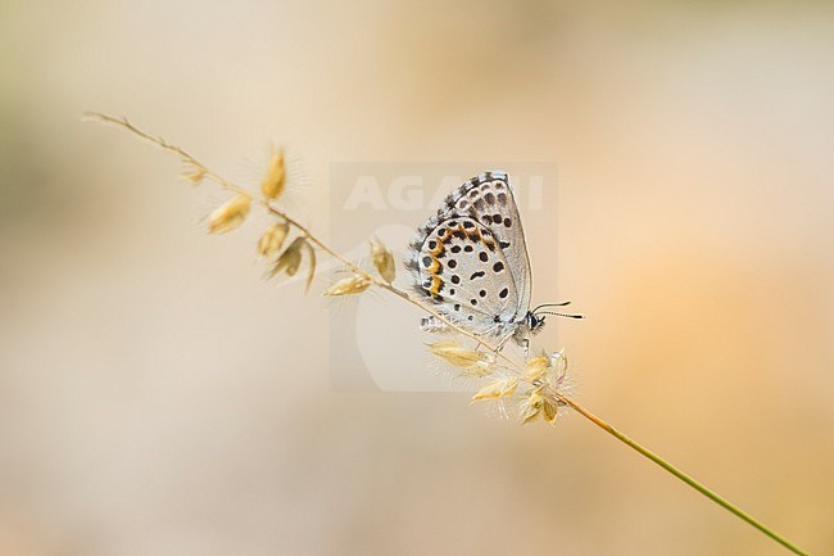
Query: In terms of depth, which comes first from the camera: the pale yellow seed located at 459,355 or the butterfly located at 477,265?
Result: pale yellow seed
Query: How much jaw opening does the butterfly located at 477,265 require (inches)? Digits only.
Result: 0.4
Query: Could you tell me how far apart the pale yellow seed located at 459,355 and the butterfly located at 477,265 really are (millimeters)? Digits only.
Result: 27
